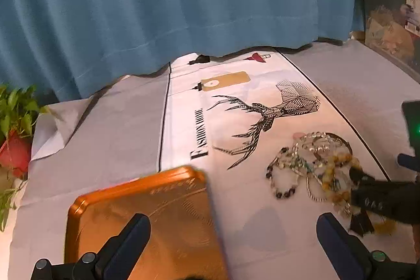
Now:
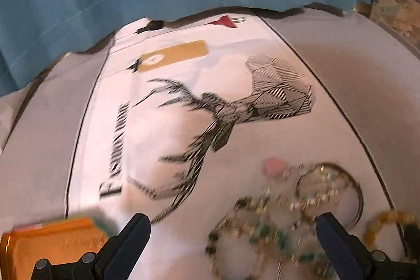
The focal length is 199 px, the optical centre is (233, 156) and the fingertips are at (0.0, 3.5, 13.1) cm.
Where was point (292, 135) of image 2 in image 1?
[307, 121]
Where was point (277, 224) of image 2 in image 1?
[304, 159]
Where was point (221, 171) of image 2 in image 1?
[269, 140]
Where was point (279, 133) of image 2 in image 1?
[300, 121]
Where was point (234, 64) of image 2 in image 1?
[268, 86]
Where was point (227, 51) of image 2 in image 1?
[262, 78]
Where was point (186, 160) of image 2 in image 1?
[249, 136]
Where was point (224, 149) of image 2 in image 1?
[270, 130]
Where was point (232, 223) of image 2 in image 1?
[279, 161]
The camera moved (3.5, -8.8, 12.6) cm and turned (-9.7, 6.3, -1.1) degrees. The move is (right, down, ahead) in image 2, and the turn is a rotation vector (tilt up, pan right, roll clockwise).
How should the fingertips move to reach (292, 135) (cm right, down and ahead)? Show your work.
In image 1: (307, 121)
Lens distortion: small
With the camera's turn undone = (307, 121) rotated by (9.7, -6.3, 1.1) degrees = (287, 88)
Disparity in y = 88 - 135 = -47 px
Pixels from centre = 88 - 156 = -68 px
Depth = (focal length * move down - pixels from centre * move ahead) / disparity = (199 * (-8.8) - (-68) * 12.6) / (-47) = (-1751.2 - (-856.8)) / (-47) = -894.4 / (-47) = 19.0 cm
Right of the camera ~ 5.8 cm
Down from the camera ~ -2.1 cm
From the fingertips = (right, down, depth) - fingertips = (5.8, -2.1, 19.0) - (0.0, 3.5, 13.1) = (5.8, -5.6, 5.9) cm
Between the fingers? no
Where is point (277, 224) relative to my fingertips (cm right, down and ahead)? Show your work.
In image 1: (304, 159)
Lens distortion: small
With the camera's turn undone = (304, 159) rotated by (9.7, -6.3, 1.1) degrees = (281, 127)
Disparity in y = 127 - 224 = -97 px
Pixels from centre = 127 - 156 = -29 px
Depth = (focal length * move down - pixels from centre * move ahead) / disparity = (199 * (-8.8) - (-29) * 12.6) / (-97) = (-1751.2 - (-365.4)) / (-97) = -1385.8 / (-97) = 14.3 cm
Right of the camera ~ 3.4 cm
Down from the camera ~ 5.2 cm
From the fingertips = (right, down, depth) - fingertips = (3.4, 5.2, 14.3) - (0.0, 3.5, 13.1) = (3.4, 1.7, 1.2) cm
Between the fingers? no
